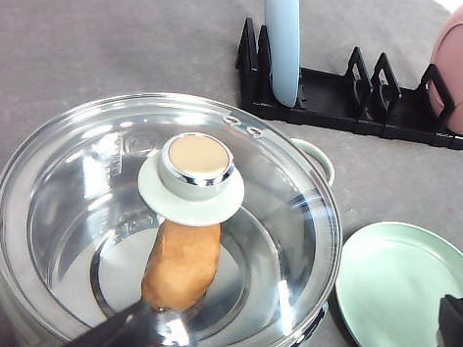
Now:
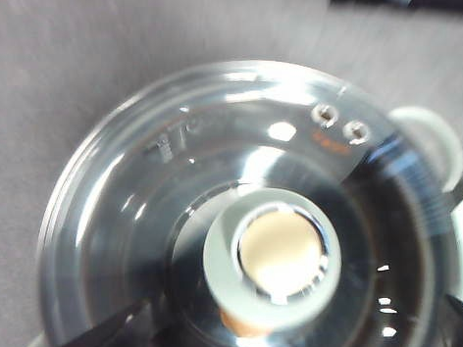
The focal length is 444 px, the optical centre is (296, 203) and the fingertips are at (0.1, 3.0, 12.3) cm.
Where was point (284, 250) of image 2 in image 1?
[202, 155]
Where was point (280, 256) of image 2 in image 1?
[198, 158]
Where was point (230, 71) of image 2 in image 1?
[161, 94]
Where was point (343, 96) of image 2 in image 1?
[244, 112]
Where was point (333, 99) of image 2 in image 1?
[236, 112]
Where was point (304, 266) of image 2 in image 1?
[216, 164]
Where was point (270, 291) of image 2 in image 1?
[192, 175]
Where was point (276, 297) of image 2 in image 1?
[197, 179]
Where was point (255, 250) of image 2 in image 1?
[179, 154]
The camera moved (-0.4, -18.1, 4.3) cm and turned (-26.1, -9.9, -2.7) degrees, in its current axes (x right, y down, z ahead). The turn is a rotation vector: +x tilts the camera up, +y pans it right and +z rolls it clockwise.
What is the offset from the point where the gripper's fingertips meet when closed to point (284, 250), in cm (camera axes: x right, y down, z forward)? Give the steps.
Same point in image 1: (202, 155)
Lens distortion: small
With the camera's turn undone = (202, 155) rotated by (26.1, 9.9, 2.7) degrees = (280, -77)
Parallax in y = -77 - 250 = -327 px
Pixels from centre = -77 - 203 = -280 px
Depth = (focal length * move down - pixels from centre * move ahead) / parallax = (444 * (-18.1) - (-280) * 4.3) / (-327) = (-8036.4 - (-1204)) / (-327) = -6832.4 / (-327) = 20.9 cm
Right of the camera = (x - centre x) * depth / focal length = (284 - 296) * 20.9 / 444 = -0.6 cm
Down from the camera = (y - centre y) * depth / focal length = (250 - 203) * 20.9 / 444 = 2.2 cm
Offset = (right, down, depth) - fingertips = (-0.6, 2.2, 20.9) - (0.1, 3.0, 12.3) = (-0.7, -0.8, 8.6) cm
If I closed now, would that point be between the fingertips? no
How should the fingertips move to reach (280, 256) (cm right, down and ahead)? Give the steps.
Same point in image 1: (198, 158)
Lens distortion: small
With the camera's turn undone = (198, 158) rotated by (26.1, 9.9, 2.7) degrees = (276, -73)
Parallax in y = -73 - 256 = -329 px
Pixels from centre = -73 - 203 = -276 px
Depth = (focal length * move down - pixels from centre * move ahead) / parallax = (444 * (-18.1) - (-276) * 4.3) / (-329) = (-8036.4 - (-1186.8)) / (-329) = -6849.6 / (-329) = 20.8 cm
Right of the camera = (x - centre x) * depth / focal length = (280 - 296) * 20.8 / 444 = -0.7 cm
Down from the camera = (y - centre y) * depth / focal length = (256 - 203) * 20.8 / 444 = 2.5 cm
Offset = (right, down, depth) - fingertips = (-0.7, 2.5, 20.8) - (0.1, 3.0, 12.3) = (-0.8, -0.5, 8.5) cm
If I closed now, would that point be between the fingertips? no
